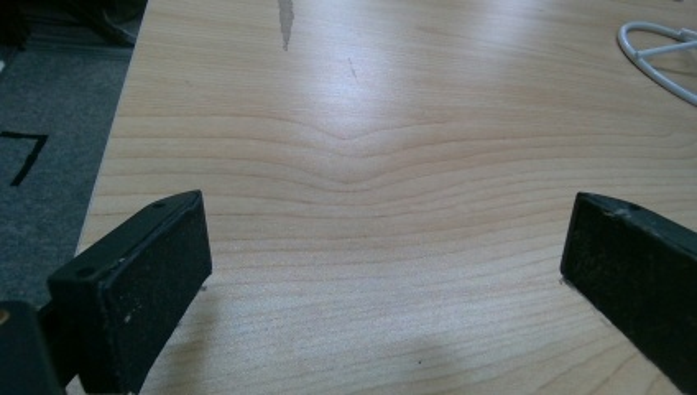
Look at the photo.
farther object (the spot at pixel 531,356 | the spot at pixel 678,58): The spot at pixel 678,58
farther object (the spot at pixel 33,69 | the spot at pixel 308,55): The spot at pixel 33,69
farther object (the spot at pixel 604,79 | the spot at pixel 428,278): The spot at pixel 604,79
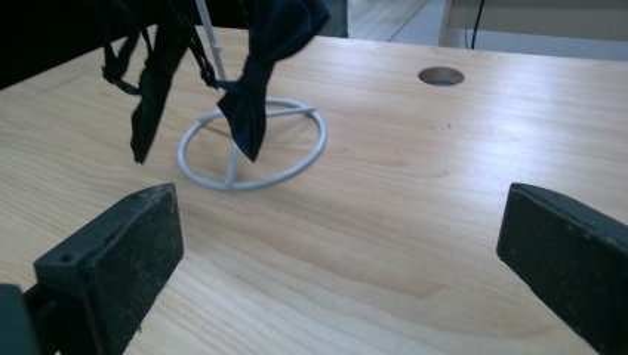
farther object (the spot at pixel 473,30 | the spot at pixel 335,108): The spot at pixel 473,30
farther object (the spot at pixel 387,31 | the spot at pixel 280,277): The spot at pixel 387,31
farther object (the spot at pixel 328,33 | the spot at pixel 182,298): The spot at pixel 328,33
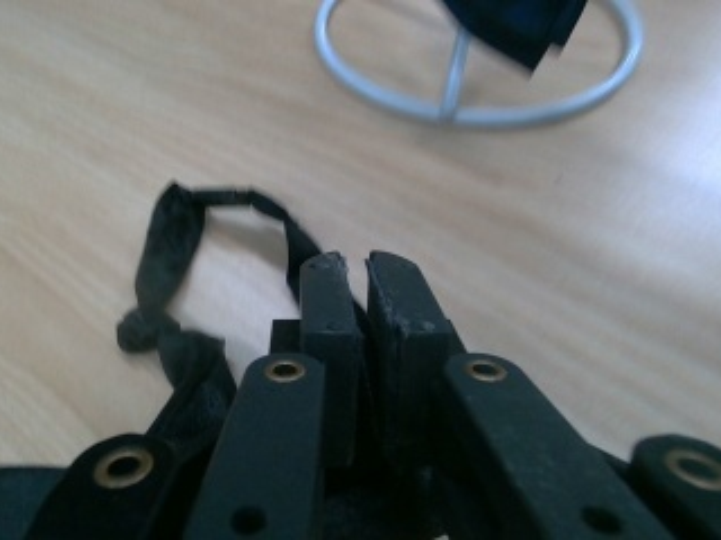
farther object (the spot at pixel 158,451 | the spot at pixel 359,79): The spot at pixel 359,79
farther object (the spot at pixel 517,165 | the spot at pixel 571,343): The spot at pixel 517,165
